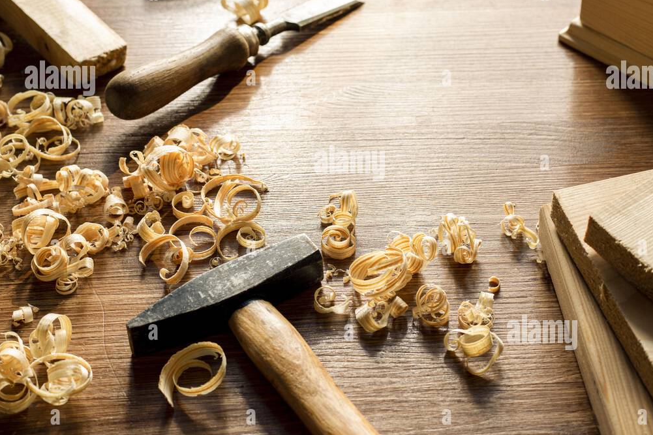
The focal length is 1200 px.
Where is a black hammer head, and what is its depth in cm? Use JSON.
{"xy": [226, 294], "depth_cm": 59.3}
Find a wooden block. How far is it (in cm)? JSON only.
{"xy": [601, 357], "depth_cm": 57.7}
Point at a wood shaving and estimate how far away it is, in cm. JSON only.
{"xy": [33, 356], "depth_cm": 59.8}
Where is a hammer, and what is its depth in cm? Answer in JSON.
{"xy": [261, 334], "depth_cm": 58.6}
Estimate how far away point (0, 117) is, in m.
0.742
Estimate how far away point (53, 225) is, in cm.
65.6
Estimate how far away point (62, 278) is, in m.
0.637
